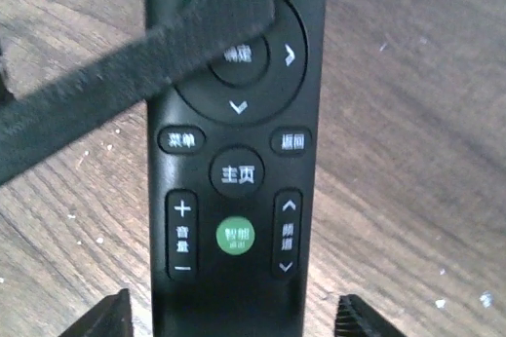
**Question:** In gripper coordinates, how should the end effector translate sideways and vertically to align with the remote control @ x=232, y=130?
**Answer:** left 0.4 centimetres, up 4.7 centimetres

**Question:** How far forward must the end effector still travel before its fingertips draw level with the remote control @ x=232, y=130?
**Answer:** 0.6 centimetres

